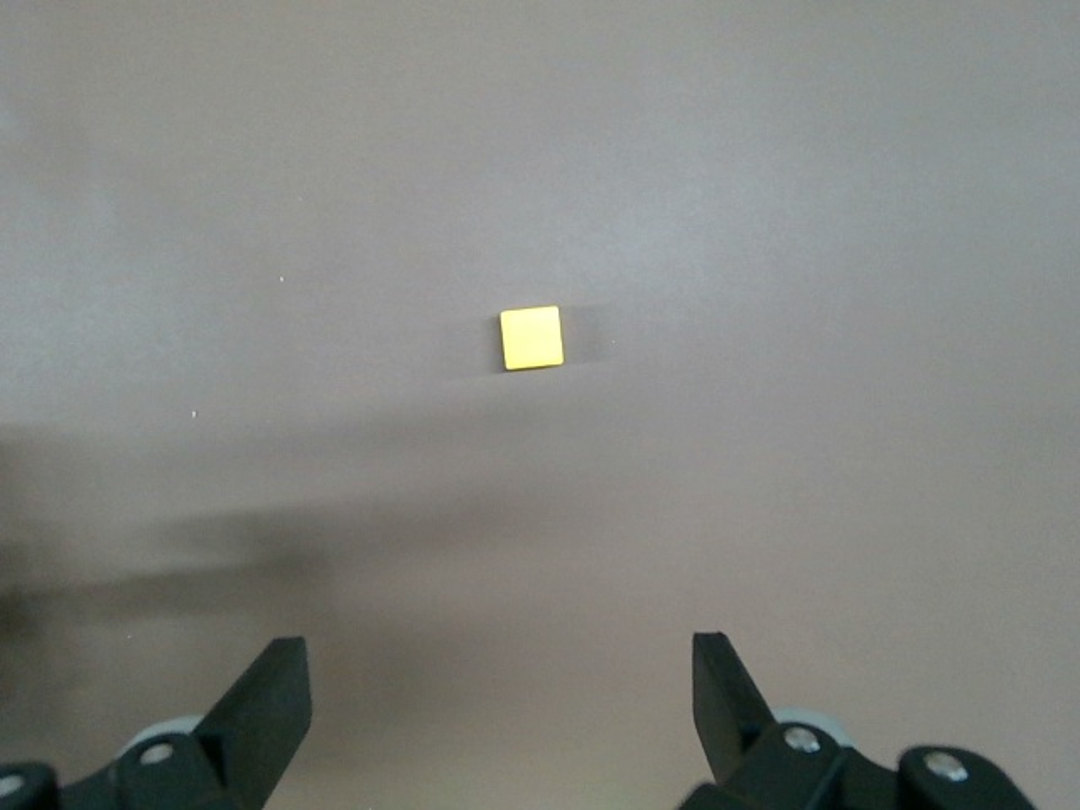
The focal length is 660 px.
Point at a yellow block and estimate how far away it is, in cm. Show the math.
Pixel: (530, 329)
Edge pixels: (504, 341), (561, 334)
Span in pixels = √((561 − 504)² + (341 − 334)²) = 57 px
Actual span ≈ 5.0 cm
Depth = focal length × actual span ÷ span in pixels = 660 × 5.0 ÷ 57 = 57.9 cm
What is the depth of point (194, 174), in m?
0.589
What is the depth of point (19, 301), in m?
0.605
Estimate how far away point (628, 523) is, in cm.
63.7
